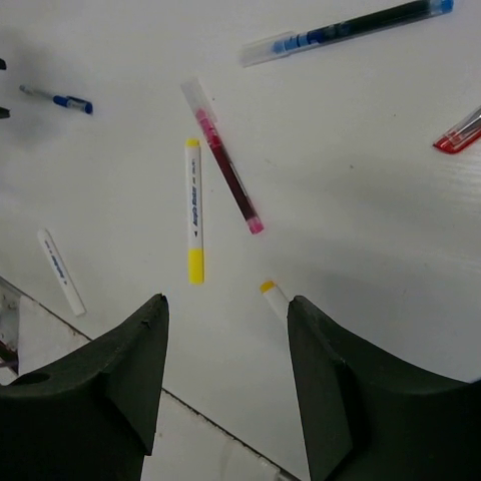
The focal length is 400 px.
To be horizontally centred in the photo, the blue pen at (69, 102) would need to move right.
For the yellow-capped pen at (193, 154) to line up with the gripper, a person would need to move it in this view to the right.
Horizontal move in the image needed to bring the pink pen at (191, 87) to the blue pen at (69, 102): left.
